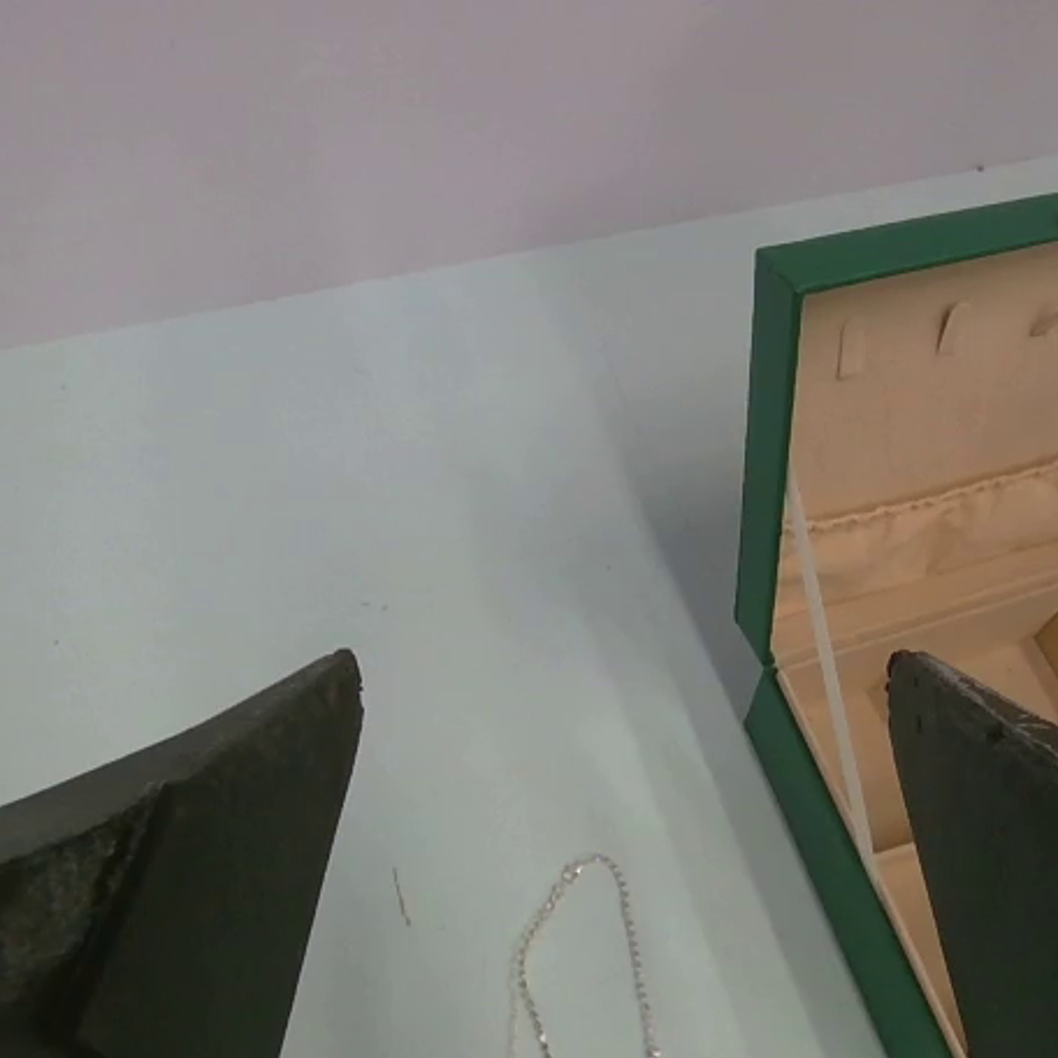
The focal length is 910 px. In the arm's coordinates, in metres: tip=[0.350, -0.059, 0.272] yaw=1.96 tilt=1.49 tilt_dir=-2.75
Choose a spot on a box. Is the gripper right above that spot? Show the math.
Box: at (994, 581)
Spot straight below the gripper: (609, 982)
Offset right in the picture ≈ 0.168 m
Offset up in the picture ≈ 0.153 m
Picture right, in the arm's axes = (cos(yaw), sin(yaw)) = (cos(1.96), sin(1.96)) = (-0.379, 0.925)
Picture up, in the arm's axes = (-sin(yaw), cos(yaw)) = (-0.925, -0.379)
Move = offset right × picture right + offset up × picture up = 0.168 × (-0.379, 0.925) + 0.153 × (-0.925, -0.379) = (-0.205, 0.097) m
Goal = tip + move = (0.350, -0.059) + (-0.205, 0.097) = (0.145, 0.038) m
Length of the move = √((-0.205)² + 0.097²) = 0.227 m
Lined up (within 0.02 m)? 0.227 ≥ 0.02, so no
